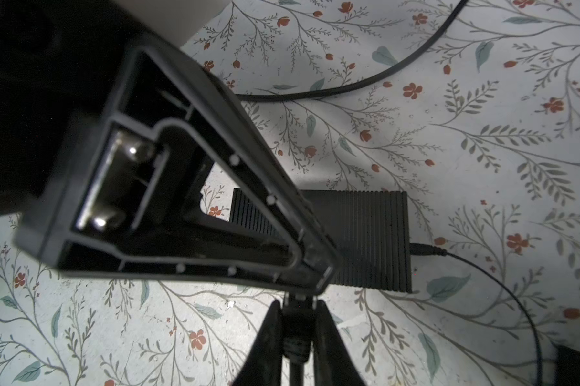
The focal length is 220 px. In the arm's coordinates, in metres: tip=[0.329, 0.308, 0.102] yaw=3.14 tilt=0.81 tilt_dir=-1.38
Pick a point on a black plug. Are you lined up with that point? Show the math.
Black plug: at (297, 333)
Where the gripper would land if it went straight down: (296, 311)
Error right in the picture ~ 0.002 m
Error up in the picture ~ -0.006 m
Picture right, in the arm's axes = (cos(yaw), sin(yaw)) = (cos(3.14), sin(3.14)) = (-1.000, 0.002)
Picture up, in the arm's axes = (-sin(yaw), cos(yaw)) = (-0.002, -1.000)
Move = error right * picture right + error up * picture up = 0.002 * (-1.000, 0.002) + (-0.006) * (-0.002, -1.000) = (-0.002, 0.006) m
New position = tip + move = (0.329, 0.308) + (-0.002, 0.006) = (0.327, 0.314) m
Length of the move = sqrt((-0.002)**2 + 0.006**2) = 0.006 m
Lined up (within 0.02 m)? 0.006 < 0.02, so yes
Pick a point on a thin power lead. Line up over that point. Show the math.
Thin power lead: at (427, 249)
Where the gripper would land if it went straight down: (296, 311)
Error right in the picture ~ 0.081 m
Error up in the picture ~ 0.027 m
Picture right, in the arm's axes = (cos(yaw), sin(yaw)) = (cos(3.14), sin(3.14)) = (-1.000, 0.002)
Picture up, in the arm's axes = (-sin(yaw), cos(yaw)) = (-0.002, -1.000)
Move = error right * picture right + error up * picture up = 0.081 * (-1.000, 0.002) + 0.027 * (-0.002, -1.000) = (-0.081, -0.027) m
New position = tip + move = (0.329, 0.308) + (-0.081, -0.027) = (0.248, 0.281) m
Length of the move = sqrt((-0.081)**2 + (-0.027)**2) = 0.085 m
Already lined up (within 0.02 m)? 0.085 >= 0.02, so no
